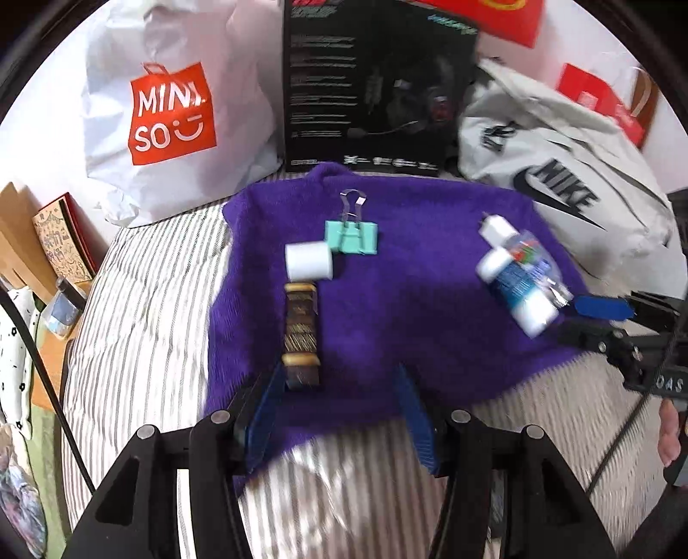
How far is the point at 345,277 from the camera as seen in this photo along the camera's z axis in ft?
0.687

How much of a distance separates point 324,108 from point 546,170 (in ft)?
0.903

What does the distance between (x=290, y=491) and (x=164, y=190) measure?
280mm

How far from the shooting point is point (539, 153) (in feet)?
0.722

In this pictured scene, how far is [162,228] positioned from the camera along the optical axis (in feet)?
0.793

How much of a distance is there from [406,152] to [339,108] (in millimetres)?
103

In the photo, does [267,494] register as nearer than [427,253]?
Yes

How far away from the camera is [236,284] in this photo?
165 mm

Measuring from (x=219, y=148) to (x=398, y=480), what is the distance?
0.974 feet

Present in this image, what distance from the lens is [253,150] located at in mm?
241

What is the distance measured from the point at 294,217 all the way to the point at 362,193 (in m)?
0.070

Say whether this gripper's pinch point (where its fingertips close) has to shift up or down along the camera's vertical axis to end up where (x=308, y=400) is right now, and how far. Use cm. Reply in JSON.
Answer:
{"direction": "down", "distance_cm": 2.3}

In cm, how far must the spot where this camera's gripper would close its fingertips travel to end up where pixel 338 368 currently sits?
4.1

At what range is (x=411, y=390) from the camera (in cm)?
9.4

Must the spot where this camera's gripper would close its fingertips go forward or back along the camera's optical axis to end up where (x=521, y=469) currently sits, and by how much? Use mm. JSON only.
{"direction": "back", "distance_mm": 79}

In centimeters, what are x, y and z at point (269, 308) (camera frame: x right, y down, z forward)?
(-5.0, 0.7, 18.2)

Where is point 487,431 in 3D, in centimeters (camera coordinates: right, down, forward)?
(4.6, 4.1, 6.5)

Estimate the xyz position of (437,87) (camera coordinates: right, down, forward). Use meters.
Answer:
(0.108, -0.237, 0.211)

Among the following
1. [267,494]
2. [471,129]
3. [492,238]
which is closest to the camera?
[267,494]

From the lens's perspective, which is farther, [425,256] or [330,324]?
[425,256]

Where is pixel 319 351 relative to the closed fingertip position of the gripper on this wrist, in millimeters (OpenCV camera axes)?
(-14, 1, 45)

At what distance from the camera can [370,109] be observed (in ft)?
0.775

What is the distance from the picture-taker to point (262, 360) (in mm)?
149

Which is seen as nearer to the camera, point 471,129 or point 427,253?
point 427,253

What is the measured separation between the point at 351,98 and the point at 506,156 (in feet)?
0.672

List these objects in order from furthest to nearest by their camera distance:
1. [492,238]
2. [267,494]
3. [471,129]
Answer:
[471,129] → [492,238] → [267,494]

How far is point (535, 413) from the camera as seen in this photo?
0.155 metres
